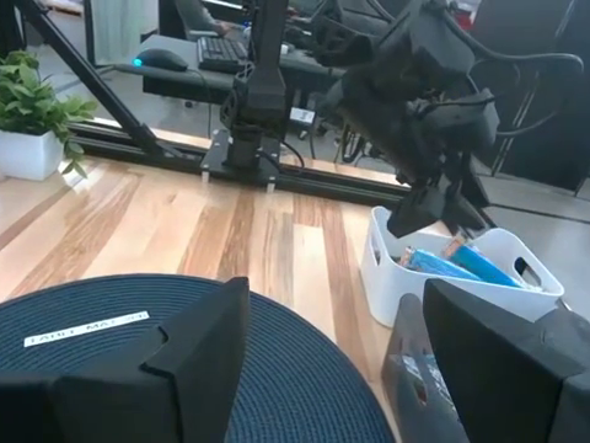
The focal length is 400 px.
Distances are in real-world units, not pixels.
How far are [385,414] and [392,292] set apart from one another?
0.116 m

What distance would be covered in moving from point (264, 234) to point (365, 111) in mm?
221

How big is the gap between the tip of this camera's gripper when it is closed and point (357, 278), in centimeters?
39.1

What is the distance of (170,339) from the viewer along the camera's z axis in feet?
0.230

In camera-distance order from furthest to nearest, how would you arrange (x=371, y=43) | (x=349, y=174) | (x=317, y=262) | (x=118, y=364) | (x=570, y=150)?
(x=570, y=150) → (x=349, y=174) → (x=317, y=262) → (x=371, y=43) → (x=118, y=364)

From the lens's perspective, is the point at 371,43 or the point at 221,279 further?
the point at 221,279

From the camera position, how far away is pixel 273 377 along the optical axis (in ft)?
1.106

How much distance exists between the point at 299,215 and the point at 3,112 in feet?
1.284

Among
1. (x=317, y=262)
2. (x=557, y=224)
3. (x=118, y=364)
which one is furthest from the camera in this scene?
(x=557, y=224)

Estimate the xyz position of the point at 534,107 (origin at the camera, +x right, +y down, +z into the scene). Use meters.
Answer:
(2.047, -0.974, 3.392)

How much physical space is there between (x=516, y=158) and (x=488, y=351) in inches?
162.56

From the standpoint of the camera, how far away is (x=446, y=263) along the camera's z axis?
45.3 centimetres

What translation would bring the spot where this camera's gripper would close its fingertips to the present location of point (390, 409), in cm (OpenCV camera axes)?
(6.9, 13.8, 22.5)

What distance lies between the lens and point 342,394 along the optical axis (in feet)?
1.102

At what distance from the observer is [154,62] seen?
3.162ft

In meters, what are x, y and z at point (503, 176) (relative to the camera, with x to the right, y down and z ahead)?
(1.968, -0.424, 3.752)

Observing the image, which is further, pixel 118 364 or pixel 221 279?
pixel 221 279

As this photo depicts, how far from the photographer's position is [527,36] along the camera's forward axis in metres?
3.337

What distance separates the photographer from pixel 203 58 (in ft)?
3.521

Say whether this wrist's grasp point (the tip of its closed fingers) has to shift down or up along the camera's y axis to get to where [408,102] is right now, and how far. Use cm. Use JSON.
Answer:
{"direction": "up", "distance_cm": 13.2}

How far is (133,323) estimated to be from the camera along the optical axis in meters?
0.358

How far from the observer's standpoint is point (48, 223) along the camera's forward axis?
0.461 m

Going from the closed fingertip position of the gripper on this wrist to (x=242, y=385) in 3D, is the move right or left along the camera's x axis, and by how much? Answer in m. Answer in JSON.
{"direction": "left", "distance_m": 0.054}

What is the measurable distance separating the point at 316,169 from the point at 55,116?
42.6 centimetres

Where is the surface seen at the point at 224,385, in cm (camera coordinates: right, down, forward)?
(-1.5, 3.4, 8.3)

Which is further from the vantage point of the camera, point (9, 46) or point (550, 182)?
point (550, 182)

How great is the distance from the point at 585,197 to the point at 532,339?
181.96 inches
